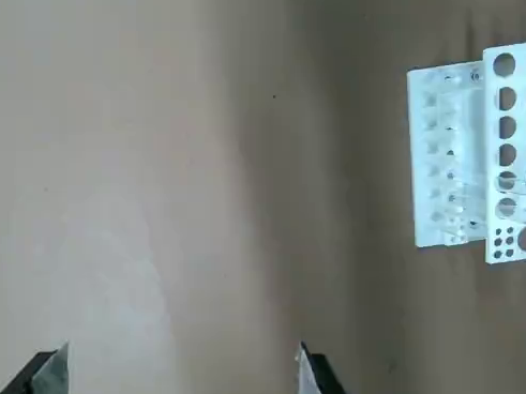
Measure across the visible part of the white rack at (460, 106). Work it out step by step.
Actual span ≈ 21.6 cm
Edge pixels: (477, 62), (477, 239)
Span in the image = 239 − 62 = 177 px
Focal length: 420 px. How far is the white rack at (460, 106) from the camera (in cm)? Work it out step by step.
Distance = focal length × actual span ÷ span in the image = 420 × 21.6 ÷ 177 = 51.3 cm
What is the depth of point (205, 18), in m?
0.486
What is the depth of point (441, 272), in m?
0.546
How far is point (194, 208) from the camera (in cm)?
52.4
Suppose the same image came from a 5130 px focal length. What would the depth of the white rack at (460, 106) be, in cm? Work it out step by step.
Distance = focal length × actual span ÷ span in the image = 5130 × 21.6 ÷ 177 = 626.0 cm
